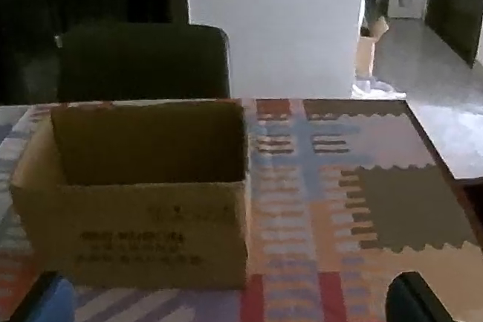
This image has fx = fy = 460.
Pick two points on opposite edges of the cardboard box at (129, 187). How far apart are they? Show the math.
True size ≈ 20.4 cm
Opposite edges: (129, 104), (129, 286)
Size in the image = 286 - 104 = 182 px
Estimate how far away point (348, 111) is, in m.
0.80
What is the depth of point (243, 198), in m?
0.40
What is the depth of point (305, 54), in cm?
161.0
